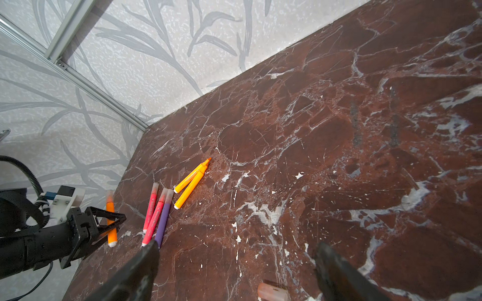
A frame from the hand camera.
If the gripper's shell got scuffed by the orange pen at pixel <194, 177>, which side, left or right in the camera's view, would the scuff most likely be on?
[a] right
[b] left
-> b
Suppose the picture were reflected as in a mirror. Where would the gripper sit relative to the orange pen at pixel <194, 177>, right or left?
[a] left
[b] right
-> a
